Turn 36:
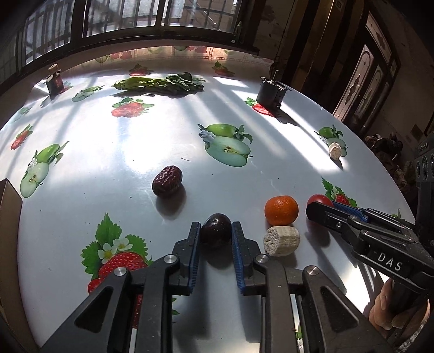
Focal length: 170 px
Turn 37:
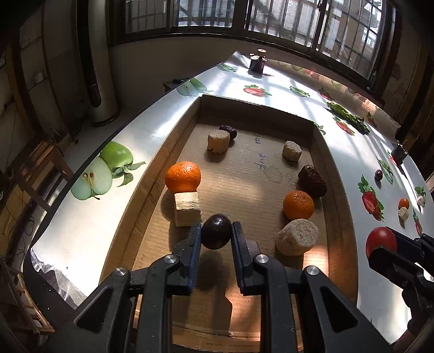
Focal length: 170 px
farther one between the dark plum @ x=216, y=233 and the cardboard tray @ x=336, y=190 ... The cardboard tray
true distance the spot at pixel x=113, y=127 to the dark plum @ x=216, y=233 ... 1794 millimeters
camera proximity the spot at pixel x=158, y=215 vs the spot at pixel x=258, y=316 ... The spot at pixel x=258, y=316
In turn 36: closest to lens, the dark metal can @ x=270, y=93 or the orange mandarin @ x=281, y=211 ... The orange mandarin
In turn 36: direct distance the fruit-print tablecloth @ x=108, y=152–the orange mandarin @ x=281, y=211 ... 188 millimeters
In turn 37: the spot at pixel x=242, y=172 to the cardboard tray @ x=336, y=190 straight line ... 120 millimeters
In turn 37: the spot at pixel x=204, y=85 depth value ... 344 millimeters
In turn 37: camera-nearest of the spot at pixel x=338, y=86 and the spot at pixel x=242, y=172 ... The spot at pixel x=242, y=172
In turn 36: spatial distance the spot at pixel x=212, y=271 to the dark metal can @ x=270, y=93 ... 342 millimeters
